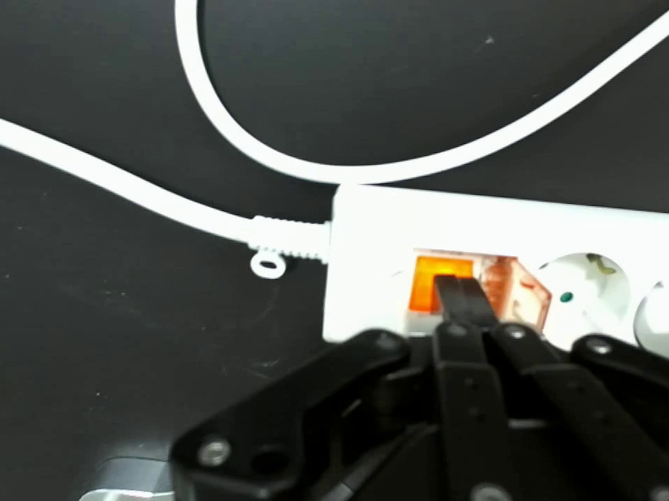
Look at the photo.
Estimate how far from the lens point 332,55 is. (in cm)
About 17.8 centimetres
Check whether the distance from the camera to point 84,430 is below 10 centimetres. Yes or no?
No
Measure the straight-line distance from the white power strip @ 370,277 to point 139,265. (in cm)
About 9.9 centimetres
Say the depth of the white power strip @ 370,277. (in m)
About 0.179 metres
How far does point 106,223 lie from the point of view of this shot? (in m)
About 0.208 metres
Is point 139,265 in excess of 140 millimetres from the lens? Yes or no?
Yes
